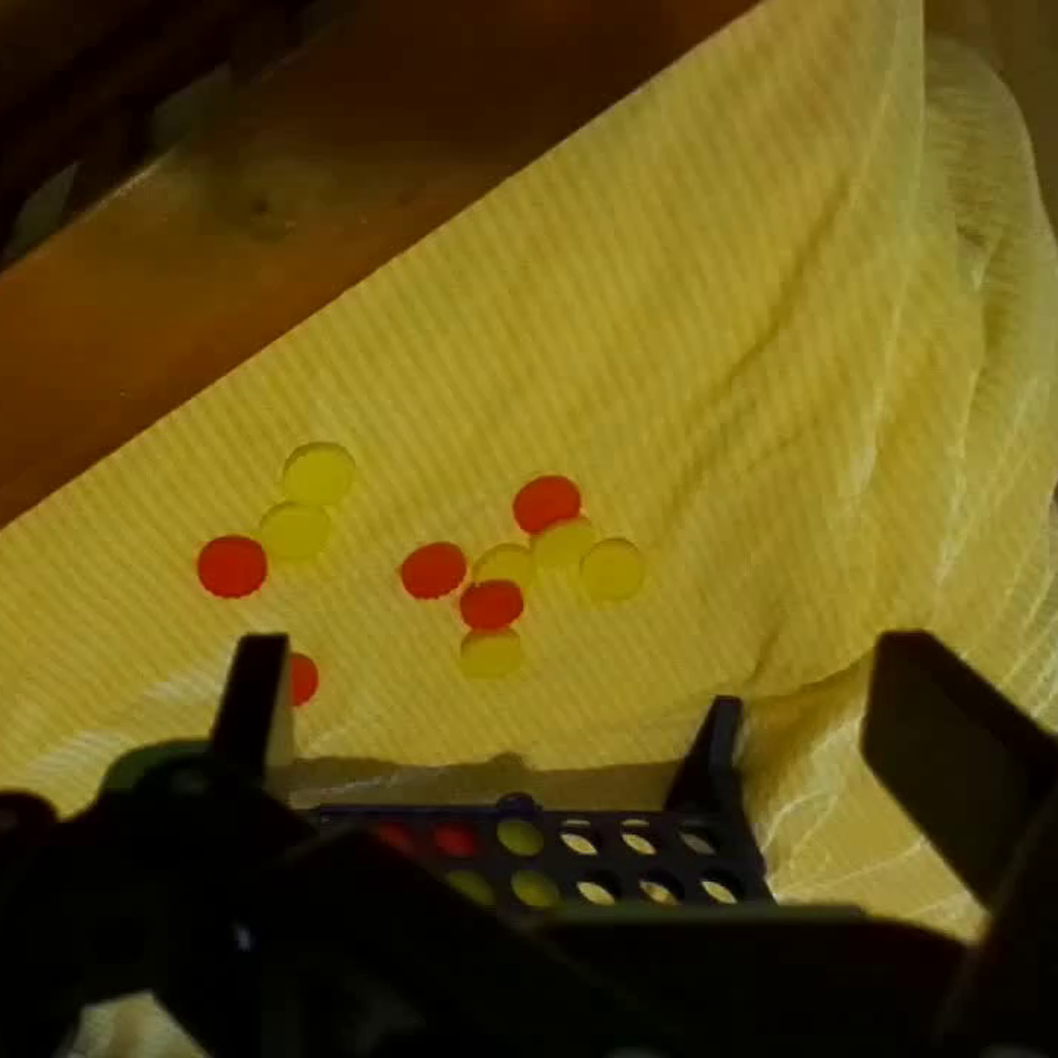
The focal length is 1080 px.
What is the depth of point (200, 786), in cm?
11.5
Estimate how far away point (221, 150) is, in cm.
31.8
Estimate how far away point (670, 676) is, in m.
0.573
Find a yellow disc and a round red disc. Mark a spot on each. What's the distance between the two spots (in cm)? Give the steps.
Yellow disc: at (316, 475), depth ≈ 47.6 cm
Round red disc: at (434, 567), depth ≈ 51.7 cm
Offset across the image ≈ 6.8 cm
Depth offset = 51.7 - 47.6 = 4.1 cm
Straight-line distance = sqrt(offset across the image^2 + depth offset^2) = sqrt(6.8^2 + 4.1^2) = 7.9 cm
